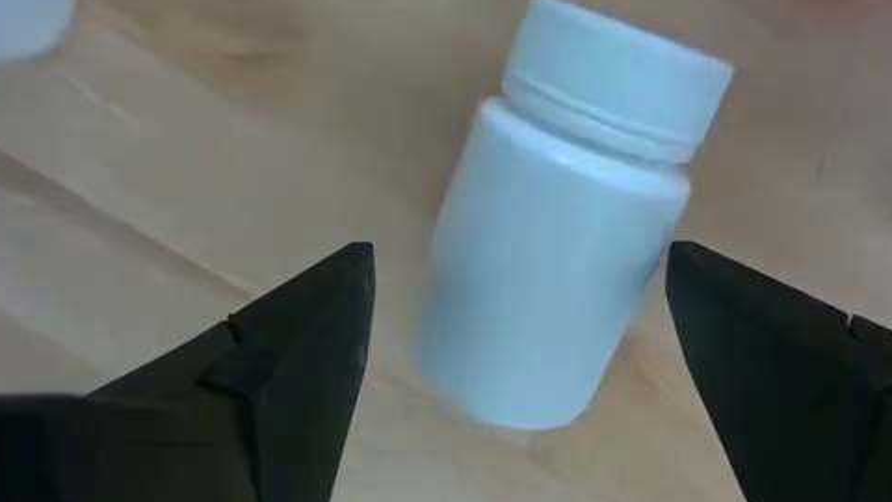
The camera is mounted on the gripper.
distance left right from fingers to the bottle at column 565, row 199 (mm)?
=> Should be 3 mm right.
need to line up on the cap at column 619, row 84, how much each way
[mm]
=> Move 10 mm right and 36 mm up.
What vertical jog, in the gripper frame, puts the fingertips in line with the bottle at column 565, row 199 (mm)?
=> I'd say 19 mm up.
